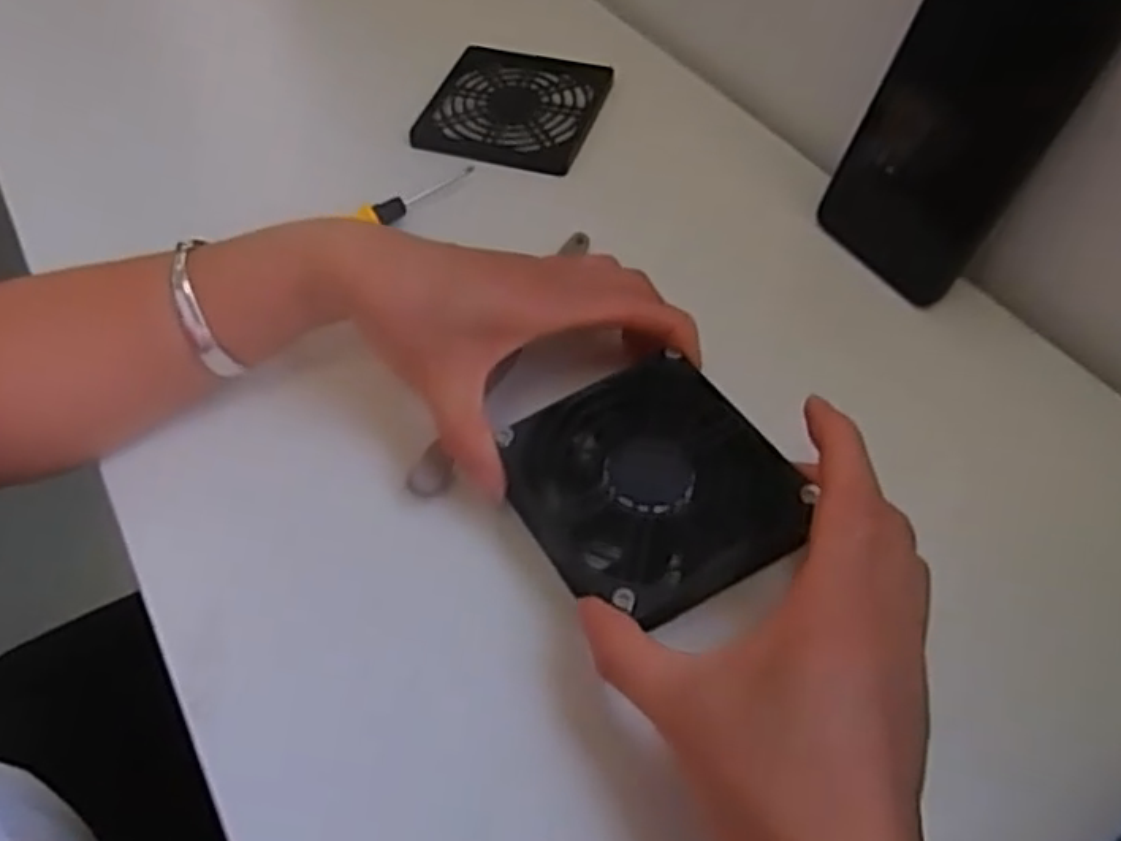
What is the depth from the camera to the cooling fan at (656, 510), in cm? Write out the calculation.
Opposite edges: (542, 551), (758, 429)
Real size across the view ≈ 9.8 cm
Size in pixels = sqrt((758 - 542)^2 + (551 - 429)^2) = 248 px
Focal length ≈ 900 px
Depth = focal length * real size / size in pixels = 900 * 9.8 / 248 = 35.6 cm
